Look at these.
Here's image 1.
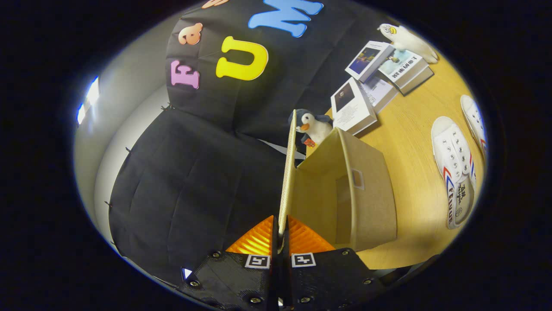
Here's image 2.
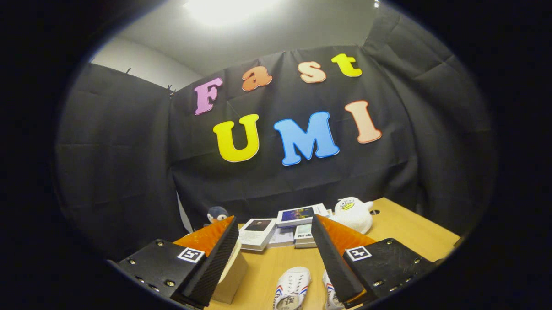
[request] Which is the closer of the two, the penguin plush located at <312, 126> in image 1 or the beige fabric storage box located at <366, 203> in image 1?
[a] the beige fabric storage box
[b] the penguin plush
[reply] [a] the beige fabric storage box
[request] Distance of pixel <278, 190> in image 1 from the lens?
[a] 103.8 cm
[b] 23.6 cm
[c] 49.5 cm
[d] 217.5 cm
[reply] [a] 103.8 cm
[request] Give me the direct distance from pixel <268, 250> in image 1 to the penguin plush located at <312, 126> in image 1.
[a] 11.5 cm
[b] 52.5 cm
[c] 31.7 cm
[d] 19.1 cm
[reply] [b] 52.5 cm
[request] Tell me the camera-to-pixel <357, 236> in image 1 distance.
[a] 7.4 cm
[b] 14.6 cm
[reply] [b] 14.6 cm
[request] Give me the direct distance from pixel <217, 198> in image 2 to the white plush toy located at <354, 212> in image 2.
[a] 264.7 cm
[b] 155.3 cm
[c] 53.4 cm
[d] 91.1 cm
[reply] [d] 91.1 cm
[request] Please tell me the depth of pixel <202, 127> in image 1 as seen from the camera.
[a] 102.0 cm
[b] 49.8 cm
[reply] [a] 102.0 cm
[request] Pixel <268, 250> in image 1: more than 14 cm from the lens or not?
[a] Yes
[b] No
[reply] [b] No
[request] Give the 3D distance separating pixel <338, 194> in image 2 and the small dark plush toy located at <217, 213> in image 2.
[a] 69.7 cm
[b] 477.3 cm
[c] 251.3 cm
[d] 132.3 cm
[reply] [a] 69.7 cm
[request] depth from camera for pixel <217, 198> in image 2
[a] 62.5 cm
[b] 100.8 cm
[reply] [b] 100.8 cm
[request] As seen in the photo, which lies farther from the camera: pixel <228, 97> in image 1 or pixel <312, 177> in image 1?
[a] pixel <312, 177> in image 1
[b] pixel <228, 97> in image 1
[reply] [b] pixel <228, 97> in image 1
